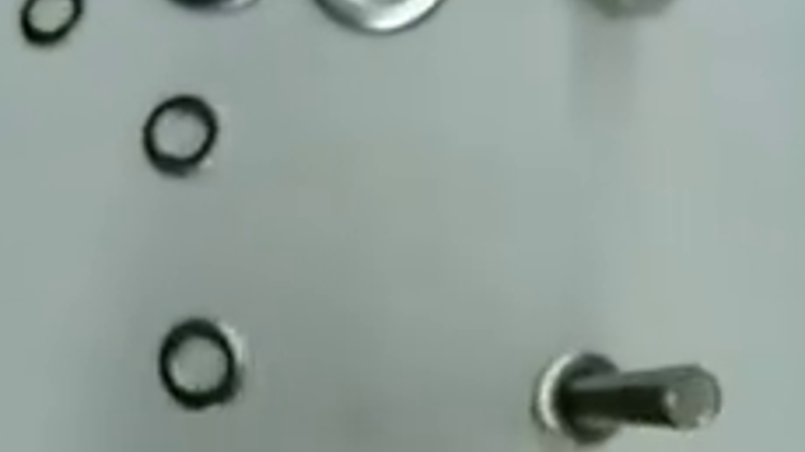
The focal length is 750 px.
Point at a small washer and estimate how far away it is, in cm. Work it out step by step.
Pixel: (201, 331)
Edge pixels: (201, 320), (201, 408)
Size in the image = 408 - 320 = 88 px
Real size ≈ 1.8 cm
Depth = focal length * real size / size in the image = 750 * 1.8 / 88 = 15.3 cm
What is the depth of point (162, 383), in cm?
14.6
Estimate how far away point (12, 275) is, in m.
0.15
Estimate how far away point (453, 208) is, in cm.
16.0
